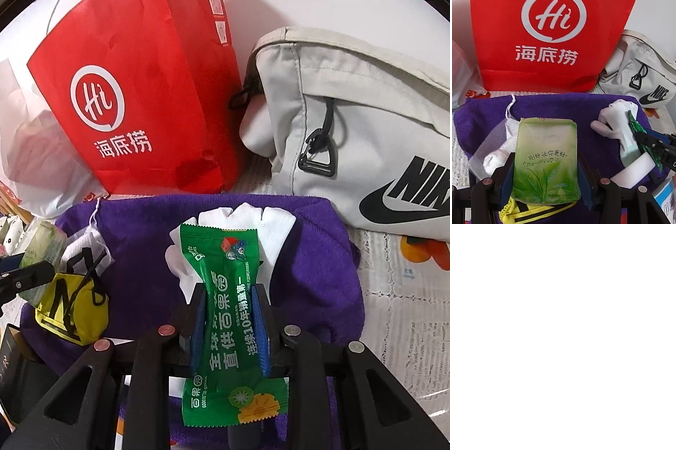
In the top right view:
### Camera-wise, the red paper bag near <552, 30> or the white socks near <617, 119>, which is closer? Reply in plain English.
The red paper bag, I think.

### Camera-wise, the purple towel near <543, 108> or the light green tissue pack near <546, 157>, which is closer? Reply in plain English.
The light green tissue pack, I think.

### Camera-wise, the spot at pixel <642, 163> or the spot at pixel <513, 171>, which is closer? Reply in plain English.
The spot at pixel <513, 171>, I think.

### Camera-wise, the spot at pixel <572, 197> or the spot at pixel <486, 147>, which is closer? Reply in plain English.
The spot at pixel <572, 197>, I think.

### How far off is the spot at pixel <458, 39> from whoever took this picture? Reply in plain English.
I'd say 14.8 centimetres.

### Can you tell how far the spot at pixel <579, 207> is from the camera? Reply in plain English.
Roughly 14.9 centimetres from the viewpoint.

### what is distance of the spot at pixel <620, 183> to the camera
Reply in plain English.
I'd estimate 14.5 centimetres.

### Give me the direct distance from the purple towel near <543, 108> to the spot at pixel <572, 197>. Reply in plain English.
I'd say 15.1 centimetres.

